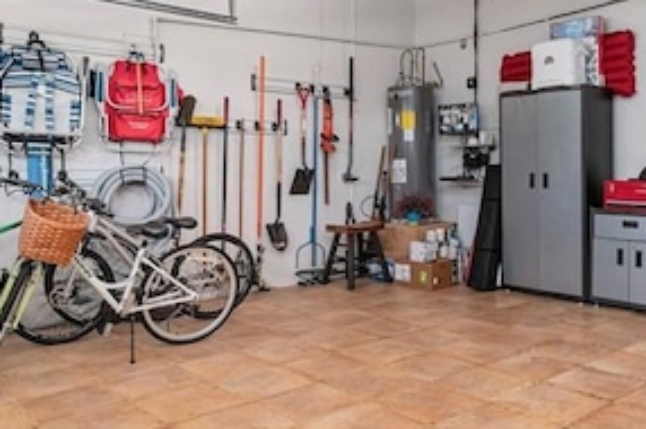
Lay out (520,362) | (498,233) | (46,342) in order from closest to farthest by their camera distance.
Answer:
(520,362)
(46,342)
(498,233)

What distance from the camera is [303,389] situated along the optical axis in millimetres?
3823

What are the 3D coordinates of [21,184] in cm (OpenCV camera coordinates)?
(-211, -25, 499)

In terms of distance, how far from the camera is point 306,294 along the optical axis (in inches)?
261

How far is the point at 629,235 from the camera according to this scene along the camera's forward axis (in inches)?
210

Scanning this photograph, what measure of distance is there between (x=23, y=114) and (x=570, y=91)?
183 inches

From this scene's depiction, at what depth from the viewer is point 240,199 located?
6.75 meters

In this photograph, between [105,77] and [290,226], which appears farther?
[290,226]

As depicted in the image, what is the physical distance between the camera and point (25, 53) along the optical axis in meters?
5.44

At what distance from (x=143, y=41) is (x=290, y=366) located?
348 centimetres

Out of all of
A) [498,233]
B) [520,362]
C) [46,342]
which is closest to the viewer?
[520,362]

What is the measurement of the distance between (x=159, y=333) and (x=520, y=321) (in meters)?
2.78

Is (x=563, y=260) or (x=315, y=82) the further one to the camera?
(x=315, y=82)

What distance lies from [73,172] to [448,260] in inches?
146

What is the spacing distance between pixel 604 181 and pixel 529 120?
929 mm

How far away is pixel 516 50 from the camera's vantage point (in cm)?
690

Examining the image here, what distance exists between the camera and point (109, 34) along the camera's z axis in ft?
19.5

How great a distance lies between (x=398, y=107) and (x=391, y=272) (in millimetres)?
1965

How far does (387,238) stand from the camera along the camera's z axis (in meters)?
7.36

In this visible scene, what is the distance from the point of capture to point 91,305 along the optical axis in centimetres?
545

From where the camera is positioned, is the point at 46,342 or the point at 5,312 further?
the point at 46,342

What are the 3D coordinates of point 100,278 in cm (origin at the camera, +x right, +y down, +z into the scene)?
(-153, 43, 493)

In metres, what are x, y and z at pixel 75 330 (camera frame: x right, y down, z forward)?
(-1.80, 0.84, 5.29)
